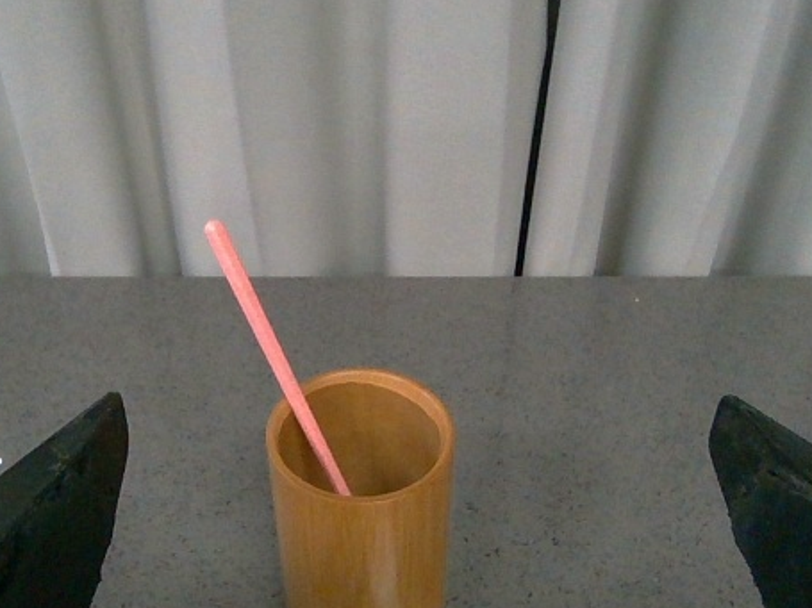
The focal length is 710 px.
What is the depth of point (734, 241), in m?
0.698
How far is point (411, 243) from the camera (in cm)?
66.0
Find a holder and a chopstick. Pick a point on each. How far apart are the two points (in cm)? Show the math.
Holder: pixel (363, 576), depth ≈ 29.7 cm
Chopstick: pixel (277, 369), depth ≈ 31.9 cm
Gap in the image plane ≈ 9.2 cm
Depth gap = 31.9 − 29.7 = 2.2 cm
Distance = √(gap in the image plane² + depth gap²) = √(9.2² + 2.2²) = 9.5 cm
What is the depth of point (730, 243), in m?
0.693
